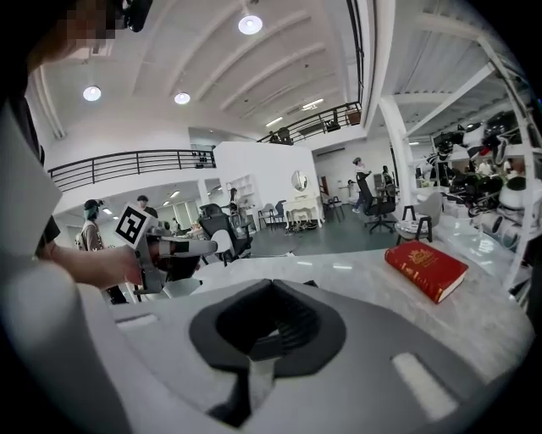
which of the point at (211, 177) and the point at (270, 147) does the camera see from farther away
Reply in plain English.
The point at (211, 177) is the more distant one.

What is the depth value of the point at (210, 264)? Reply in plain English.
It's about 1.49 m away.

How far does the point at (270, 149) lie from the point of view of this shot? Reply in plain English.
It's roughly 3.74 m from the lens.

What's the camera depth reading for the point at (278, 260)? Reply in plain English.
Roughly 0.67 m.

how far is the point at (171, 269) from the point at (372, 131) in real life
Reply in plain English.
Just about 5.21 m.

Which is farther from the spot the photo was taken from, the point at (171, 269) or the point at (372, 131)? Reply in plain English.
Farther: the point at (372, 131)

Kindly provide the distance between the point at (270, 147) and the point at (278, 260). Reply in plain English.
Around 3.87 m.

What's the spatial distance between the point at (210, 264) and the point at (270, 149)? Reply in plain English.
roughly 3.60 m

